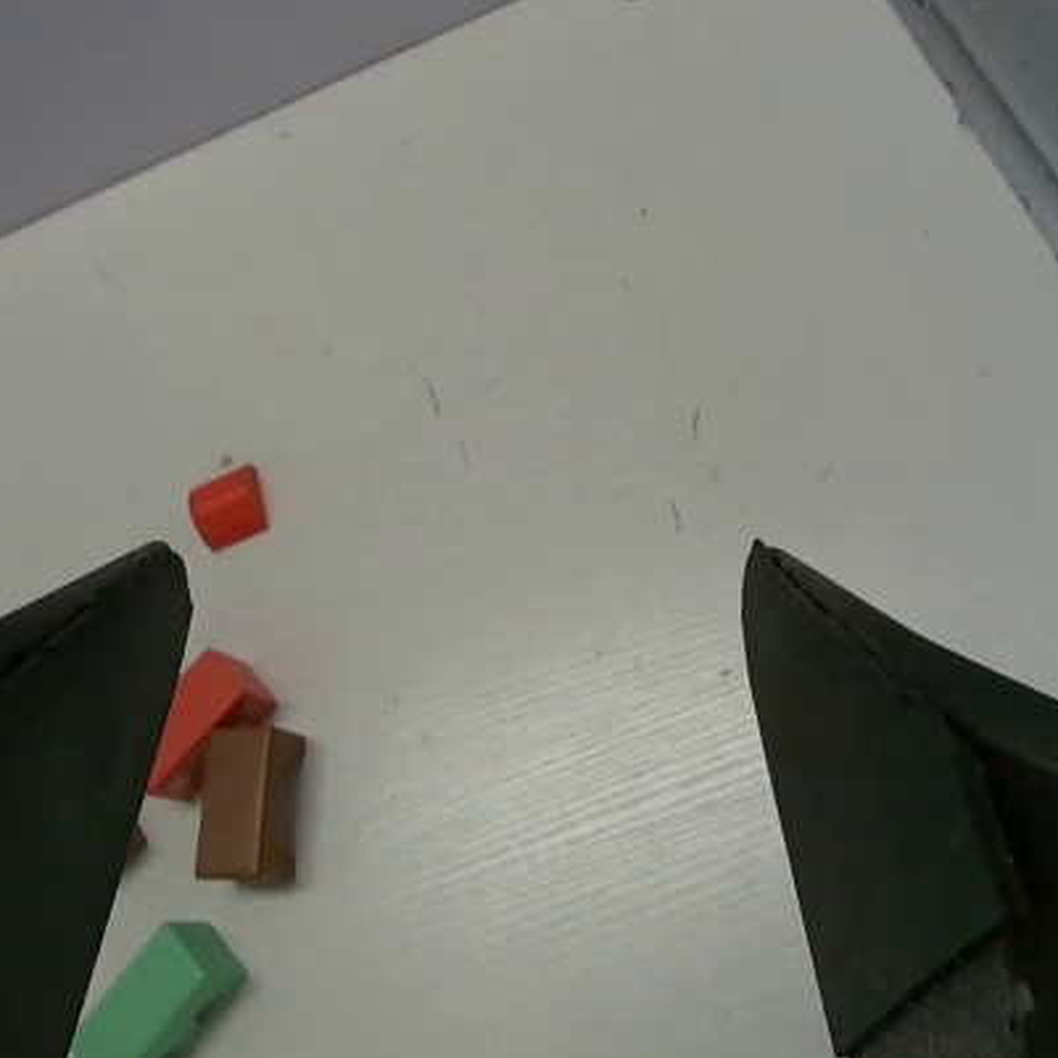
<question>camera fixed. does the green block at pixel (186, 974) move left or right to get centred horizontally?</question>
<answer>right</answer>
<question>camera frame: the location of the green block at pixel (186, 974) relative to the brown bar at pixel (246, 835), as left/right, up/down, forward/back distances? I need it in m. Positive means right and up and forward.</question>
<answer>(-0.02, -0.05, -0.02)</answer>
<question>Is the brown bar narrow enough for the robot's fingers, which open to 0.068 metres? Reply YES or NO.</question>
<answer>YES</answer>
